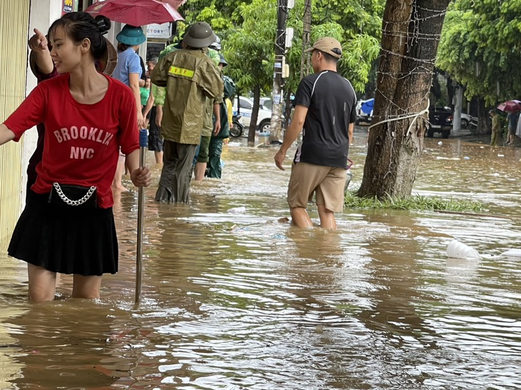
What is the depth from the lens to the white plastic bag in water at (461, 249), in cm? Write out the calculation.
Opposite edges: (446, 251), (480, 256)
Physical span parallel to the image plane ≈ 32.0 cm
Span in the image = √((480 − 446)² + (256 − 251)²) = 34 px
Focal length ≈ 1080 px
Depth = focal length × physical span ÷ span in the image = 1080 × 32.0 ÷ 34 = 1016.5 cm
